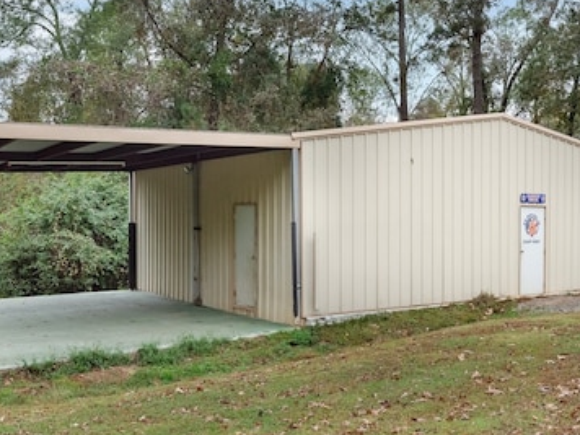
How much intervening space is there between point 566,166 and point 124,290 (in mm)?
8937

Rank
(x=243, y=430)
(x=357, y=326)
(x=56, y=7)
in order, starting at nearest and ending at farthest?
(x=243, y=430) → (x=357, y=326) → (x=56, y=7)

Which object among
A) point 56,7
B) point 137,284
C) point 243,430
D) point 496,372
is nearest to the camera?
point 243,430

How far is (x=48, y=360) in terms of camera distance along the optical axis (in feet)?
24.0

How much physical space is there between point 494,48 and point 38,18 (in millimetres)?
15753

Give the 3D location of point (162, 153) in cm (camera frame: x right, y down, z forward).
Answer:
(-204, -102, 1121)

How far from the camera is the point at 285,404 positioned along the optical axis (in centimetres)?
522

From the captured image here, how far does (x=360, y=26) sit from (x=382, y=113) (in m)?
5.07

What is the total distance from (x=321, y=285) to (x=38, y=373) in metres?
3.76

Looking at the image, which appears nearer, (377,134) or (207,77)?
(377,134)

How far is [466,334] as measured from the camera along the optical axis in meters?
7.48

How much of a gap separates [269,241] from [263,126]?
35.4 feet

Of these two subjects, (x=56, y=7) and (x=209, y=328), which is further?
(x=56, y=7)

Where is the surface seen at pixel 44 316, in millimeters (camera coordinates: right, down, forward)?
(-3678, 1497, 10578)

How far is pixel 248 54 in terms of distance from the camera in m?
20.8

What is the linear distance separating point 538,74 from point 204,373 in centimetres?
1832

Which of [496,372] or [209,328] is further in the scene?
[209,328]

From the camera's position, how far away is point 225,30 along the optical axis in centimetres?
2071

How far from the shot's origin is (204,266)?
11.6 metres

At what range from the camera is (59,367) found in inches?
286

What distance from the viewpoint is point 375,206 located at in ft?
31.9

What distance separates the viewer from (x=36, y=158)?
10992 mm

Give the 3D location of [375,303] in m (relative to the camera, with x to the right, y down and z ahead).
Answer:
(1.21, 1.22, 9.70)
